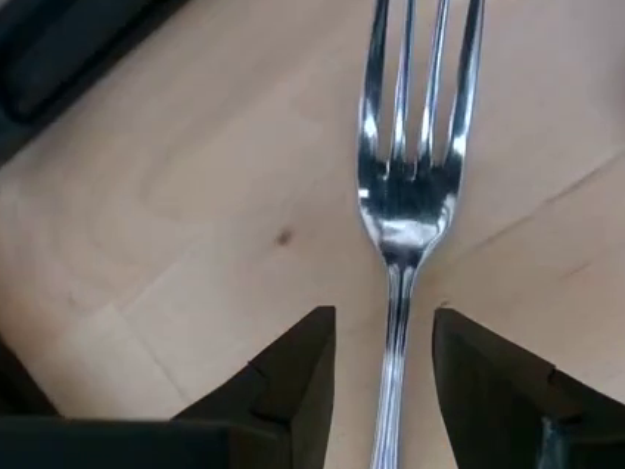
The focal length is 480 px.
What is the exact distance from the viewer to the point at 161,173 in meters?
0.139

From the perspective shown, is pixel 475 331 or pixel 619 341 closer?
pixel 475 331

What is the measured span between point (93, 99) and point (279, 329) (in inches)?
3.36

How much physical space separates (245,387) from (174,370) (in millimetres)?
89

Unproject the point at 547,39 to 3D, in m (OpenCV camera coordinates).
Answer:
(0.058, -0.049, 0.118)

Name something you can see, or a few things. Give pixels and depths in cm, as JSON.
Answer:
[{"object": "slim shiny steel fork", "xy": [411, 171], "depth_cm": 12.5}]

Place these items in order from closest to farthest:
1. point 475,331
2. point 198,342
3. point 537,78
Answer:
1. point 475,331
2. point 537,78
3. point 198,342

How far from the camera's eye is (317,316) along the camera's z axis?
0.100m

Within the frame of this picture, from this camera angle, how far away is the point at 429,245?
126 mm

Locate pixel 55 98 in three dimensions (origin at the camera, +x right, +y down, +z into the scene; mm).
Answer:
(-71, -38, 134)

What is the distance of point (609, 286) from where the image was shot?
123mm

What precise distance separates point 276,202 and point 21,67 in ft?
0.247

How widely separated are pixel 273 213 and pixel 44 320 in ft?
0.273

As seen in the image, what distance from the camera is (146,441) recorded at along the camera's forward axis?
0.115 ft

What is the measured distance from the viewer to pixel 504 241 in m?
0.126

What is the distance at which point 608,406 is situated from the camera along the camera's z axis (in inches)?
2.40

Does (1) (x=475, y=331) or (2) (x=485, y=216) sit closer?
(1) (x=475, y=331)

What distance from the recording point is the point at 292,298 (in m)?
0.138
